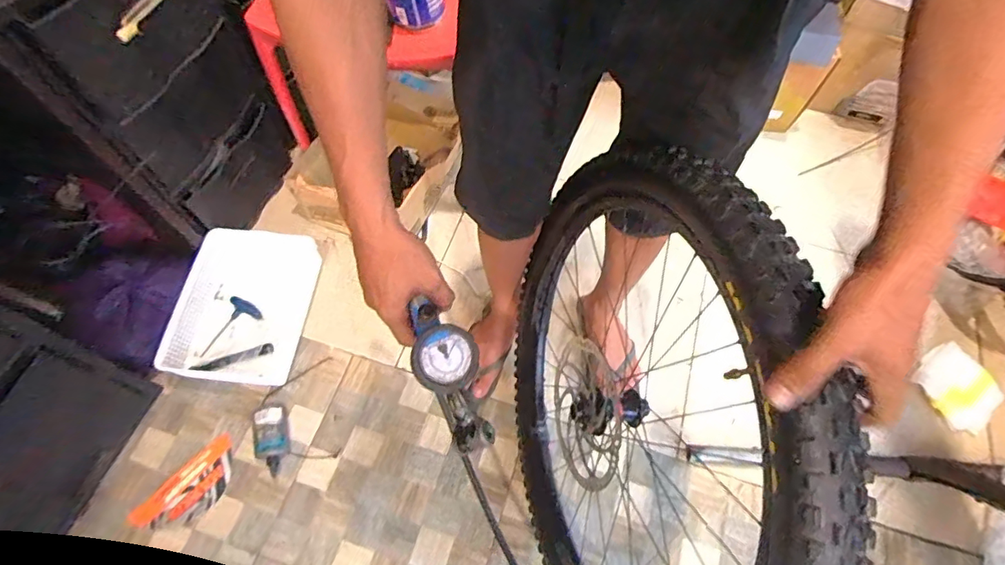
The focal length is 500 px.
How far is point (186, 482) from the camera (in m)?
0.94
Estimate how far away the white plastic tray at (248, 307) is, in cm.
108.7
